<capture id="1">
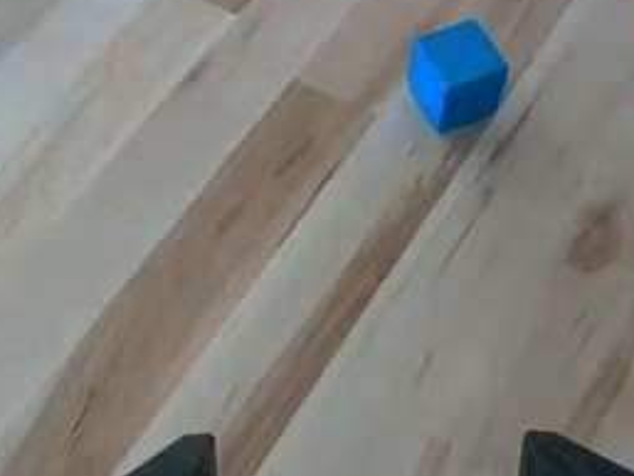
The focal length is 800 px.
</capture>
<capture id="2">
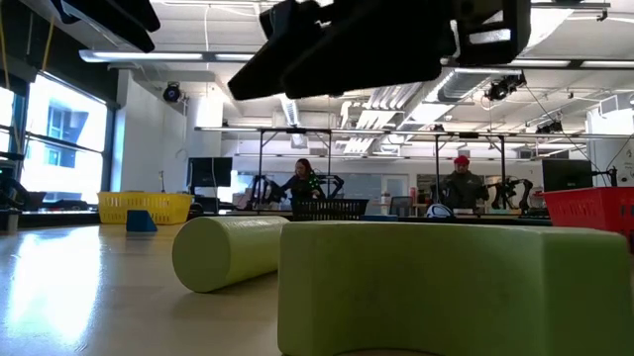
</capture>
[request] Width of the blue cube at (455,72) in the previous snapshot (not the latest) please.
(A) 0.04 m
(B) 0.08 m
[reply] A
